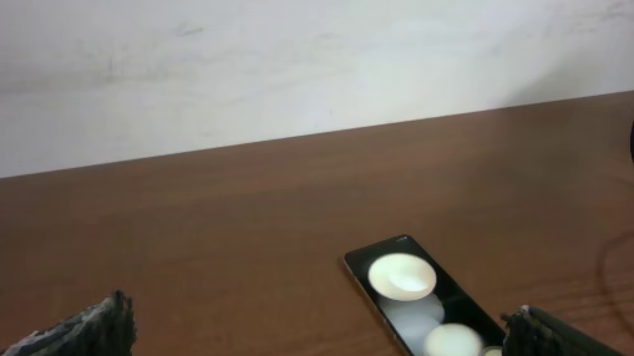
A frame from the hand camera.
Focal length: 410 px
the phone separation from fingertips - 0.222 m
